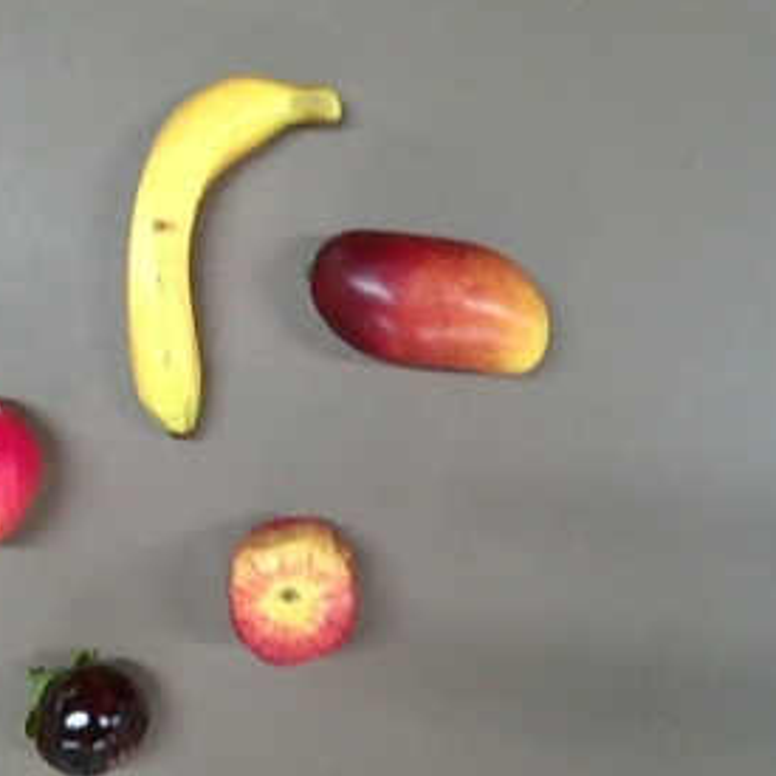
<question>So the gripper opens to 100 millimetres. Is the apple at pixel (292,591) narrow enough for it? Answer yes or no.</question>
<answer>Yes</answer>
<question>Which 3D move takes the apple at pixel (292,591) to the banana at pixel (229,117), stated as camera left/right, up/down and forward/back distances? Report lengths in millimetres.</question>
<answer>Left by 30 millimetres, up by 234 millimetres and forward by 11 millimetres</answer>
